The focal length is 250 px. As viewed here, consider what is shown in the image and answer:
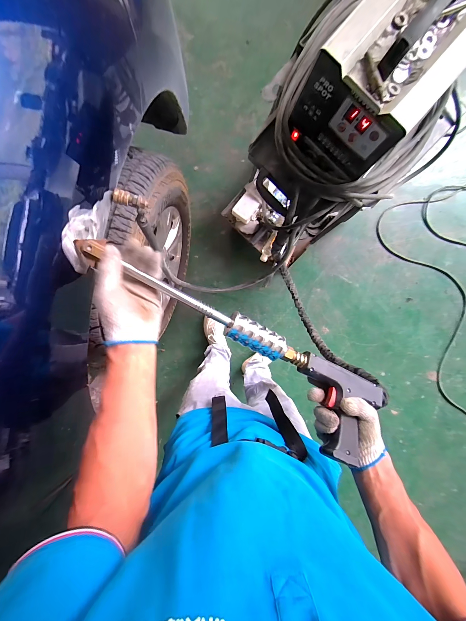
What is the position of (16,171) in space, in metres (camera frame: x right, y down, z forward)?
(-0.352, -0.226, 0.407)

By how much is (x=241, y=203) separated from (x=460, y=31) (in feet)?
2.497

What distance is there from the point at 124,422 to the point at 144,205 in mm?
338

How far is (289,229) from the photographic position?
0.682 m

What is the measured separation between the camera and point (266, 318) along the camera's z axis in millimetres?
1337

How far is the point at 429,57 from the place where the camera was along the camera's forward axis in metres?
0.420

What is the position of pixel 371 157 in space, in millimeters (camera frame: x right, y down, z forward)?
(277, -307, 502)

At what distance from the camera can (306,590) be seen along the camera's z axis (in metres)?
0.193

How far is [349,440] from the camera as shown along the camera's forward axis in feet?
1.351

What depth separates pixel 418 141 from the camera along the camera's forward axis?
579mm

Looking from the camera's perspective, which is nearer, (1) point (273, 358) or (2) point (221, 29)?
(1) point (273, 358)

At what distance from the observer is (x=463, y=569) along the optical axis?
1.539m

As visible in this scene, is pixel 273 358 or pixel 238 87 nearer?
pixel 273 358

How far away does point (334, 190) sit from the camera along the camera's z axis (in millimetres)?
576

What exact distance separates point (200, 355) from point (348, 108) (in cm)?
113.8

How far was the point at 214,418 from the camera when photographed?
510 millimetres

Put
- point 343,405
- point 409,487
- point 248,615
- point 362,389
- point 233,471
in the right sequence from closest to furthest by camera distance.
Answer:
point 248,615, point 233,471, point 343,405, point 362,389, point 409,487

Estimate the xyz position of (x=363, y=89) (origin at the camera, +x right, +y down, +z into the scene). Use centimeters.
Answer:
(21.7, -36.7, 41.6)

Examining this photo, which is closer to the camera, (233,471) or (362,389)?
(233,471)

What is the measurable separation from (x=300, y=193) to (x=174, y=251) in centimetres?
67.1

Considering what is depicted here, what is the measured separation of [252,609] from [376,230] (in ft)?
4.564

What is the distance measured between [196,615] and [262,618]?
4.7cm

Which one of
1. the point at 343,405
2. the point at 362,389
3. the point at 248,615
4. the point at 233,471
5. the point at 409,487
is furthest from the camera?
the point at 409,487
